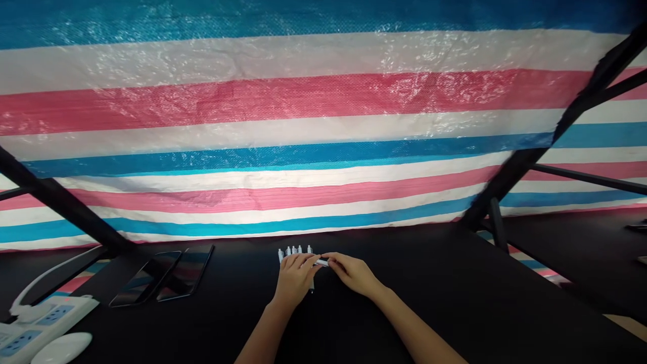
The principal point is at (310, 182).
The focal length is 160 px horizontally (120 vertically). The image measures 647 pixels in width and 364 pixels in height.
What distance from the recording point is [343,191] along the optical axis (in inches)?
14.86

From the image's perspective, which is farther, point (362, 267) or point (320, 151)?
point (362, 267)

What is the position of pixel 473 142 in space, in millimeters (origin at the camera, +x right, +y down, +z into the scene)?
(320, -103, 312)

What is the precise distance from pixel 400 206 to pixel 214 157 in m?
0.469

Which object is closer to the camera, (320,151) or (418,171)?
(320,151)

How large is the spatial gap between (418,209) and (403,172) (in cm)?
20.2

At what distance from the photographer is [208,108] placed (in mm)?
257

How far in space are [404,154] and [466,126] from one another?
0.393ft

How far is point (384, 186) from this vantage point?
390 mm

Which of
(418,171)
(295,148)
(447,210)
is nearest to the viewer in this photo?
(295,148)

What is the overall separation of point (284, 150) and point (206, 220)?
0.322 m

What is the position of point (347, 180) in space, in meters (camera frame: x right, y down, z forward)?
(0.083, -0.007, 0.356)

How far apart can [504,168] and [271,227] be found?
70.2 centimetres

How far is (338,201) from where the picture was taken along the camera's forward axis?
395mm

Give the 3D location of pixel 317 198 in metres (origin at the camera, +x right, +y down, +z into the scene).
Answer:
(0.016, 0.049, 0.381)

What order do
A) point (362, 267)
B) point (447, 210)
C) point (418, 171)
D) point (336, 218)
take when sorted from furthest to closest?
1. point (447, 210)
2. point (336, 218)
3. point (418, 171)
4. point (362, 267)

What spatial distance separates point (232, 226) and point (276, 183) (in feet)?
0.757

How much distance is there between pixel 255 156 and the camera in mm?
300

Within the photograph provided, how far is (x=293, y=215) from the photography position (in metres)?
0.410

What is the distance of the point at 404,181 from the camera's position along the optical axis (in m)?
0.392

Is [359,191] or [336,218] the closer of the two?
[359,191]

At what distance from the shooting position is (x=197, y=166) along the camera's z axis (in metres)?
0.315

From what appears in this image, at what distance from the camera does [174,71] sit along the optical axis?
22.7 cm
